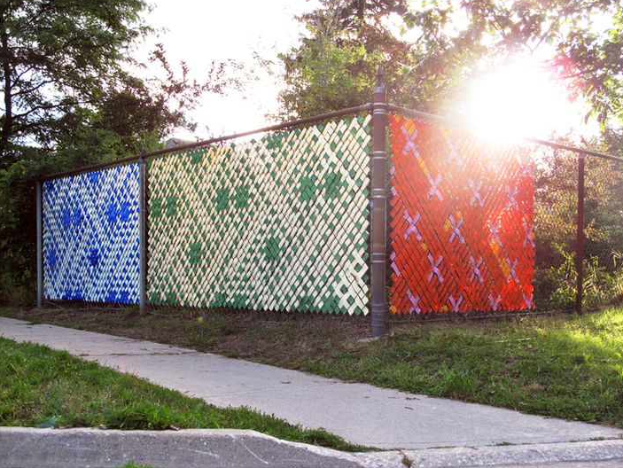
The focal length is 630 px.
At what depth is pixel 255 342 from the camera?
260 inches

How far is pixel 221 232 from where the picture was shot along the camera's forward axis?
7.99 metres

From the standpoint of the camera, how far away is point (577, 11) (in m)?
10.6

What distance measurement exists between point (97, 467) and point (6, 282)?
996 centimetres

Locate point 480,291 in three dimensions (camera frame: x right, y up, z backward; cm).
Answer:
(194, -65, -722)

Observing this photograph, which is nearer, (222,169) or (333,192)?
(333,192)

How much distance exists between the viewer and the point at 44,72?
52.9 ft

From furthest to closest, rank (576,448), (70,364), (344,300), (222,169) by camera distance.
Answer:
(222,169) → (344,300) → (70,364) → (576,448)

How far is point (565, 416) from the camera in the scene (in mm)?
4027

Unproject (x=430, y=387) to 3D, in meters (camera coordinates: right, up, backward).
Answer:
(0.88, -1.14, -4.70)

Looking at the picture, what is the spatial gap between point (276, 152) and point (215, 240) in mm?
1475

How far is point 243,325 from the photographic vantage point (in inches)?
286

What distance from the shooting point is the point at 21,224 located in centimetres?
1166

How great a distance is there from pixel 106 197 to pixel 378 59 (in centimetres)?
1420

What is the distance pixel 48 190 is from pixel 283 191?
19.3 feet

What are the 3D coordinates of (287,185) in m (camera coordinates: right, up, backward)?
(-0.27, 0.55, -7.21)

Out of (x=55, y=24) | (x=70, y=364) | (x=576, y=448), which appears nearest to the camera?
(x=576, y=448)

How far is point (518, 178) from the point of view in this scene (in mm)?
7916

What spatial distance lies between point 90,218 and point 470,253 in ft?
20.4

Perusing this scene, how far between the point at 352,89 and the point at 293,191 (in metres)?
7.63

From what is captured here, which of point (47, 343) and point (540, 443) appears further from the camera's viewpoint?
point (47, 343)

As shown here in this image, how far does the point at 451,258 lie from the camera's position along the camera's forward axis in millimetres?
6884
